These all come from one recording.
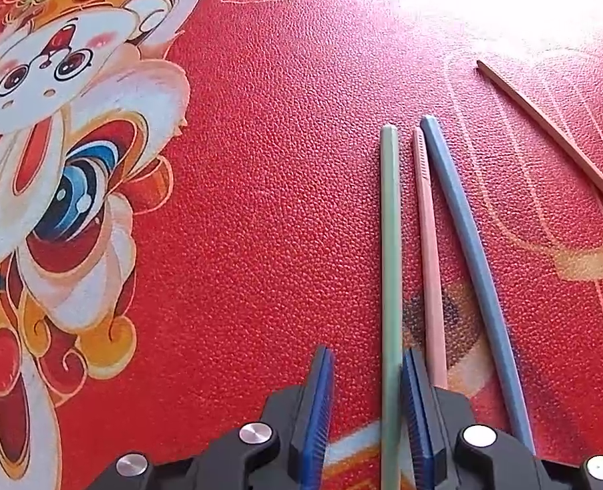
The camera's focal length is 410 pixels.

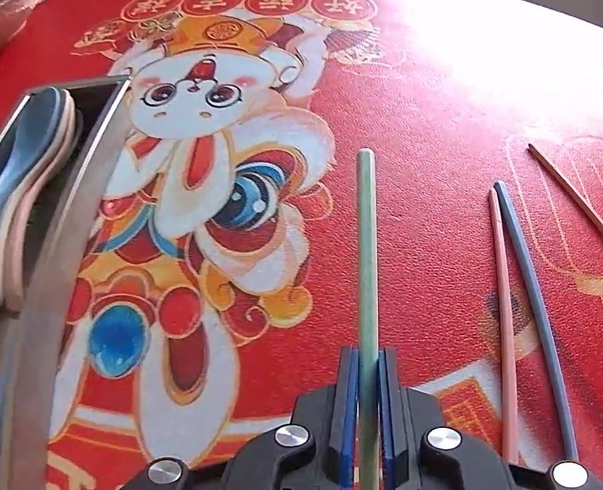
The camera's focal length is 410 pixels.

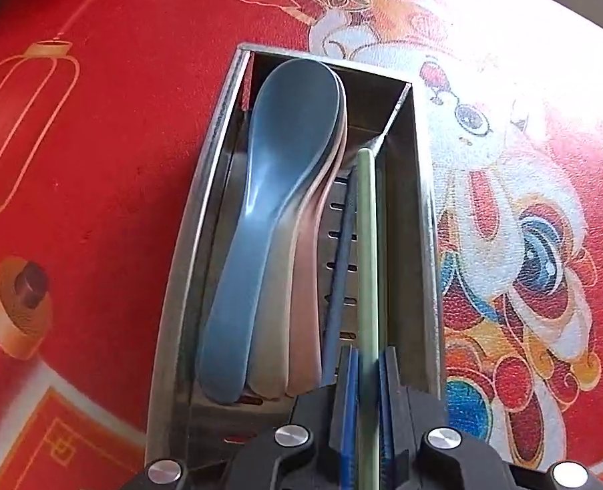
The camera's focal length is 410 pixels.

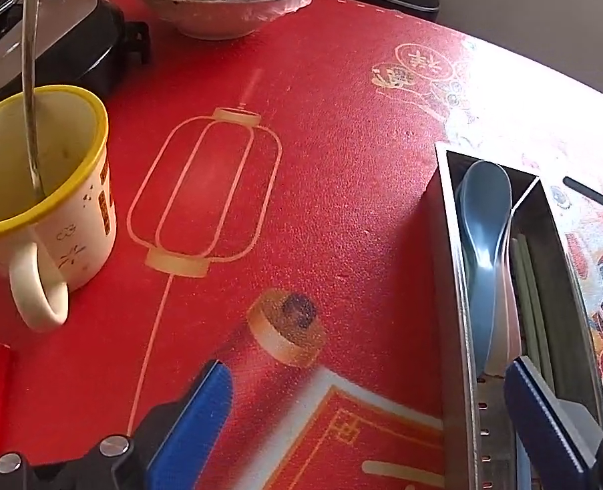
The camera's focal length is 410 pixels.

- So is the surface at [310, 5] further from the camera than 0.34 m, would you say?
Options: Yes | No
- Yes
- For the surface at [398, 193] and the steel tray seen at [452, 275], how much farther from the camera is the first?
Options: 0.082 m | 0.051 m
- 0.082 m
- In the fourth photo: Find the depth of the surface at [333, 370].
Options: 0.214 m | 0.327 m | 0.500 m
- 0.214 m
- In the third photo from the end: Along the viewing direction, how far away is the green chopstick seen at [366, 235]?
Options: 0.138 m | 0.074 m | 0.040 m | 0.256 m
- 0.138 m
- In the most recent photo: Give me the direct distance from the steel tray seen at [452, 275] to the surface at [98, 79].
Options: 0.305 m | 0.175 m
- 0.305 m
